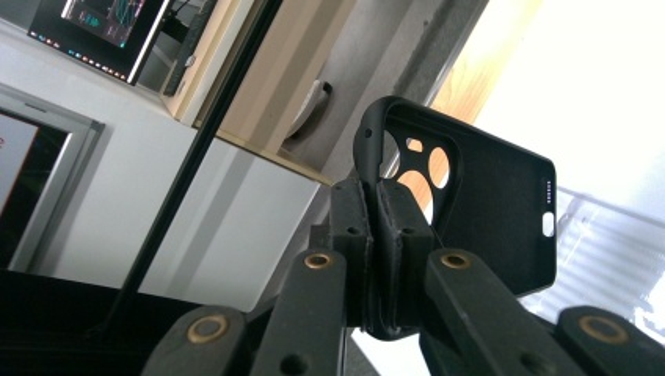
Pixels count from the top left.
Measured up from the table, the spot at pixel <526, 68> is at 0.0 centimeters.
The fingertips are 25.3 centimeters off the table.
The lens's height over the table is 33.4 centimeters.
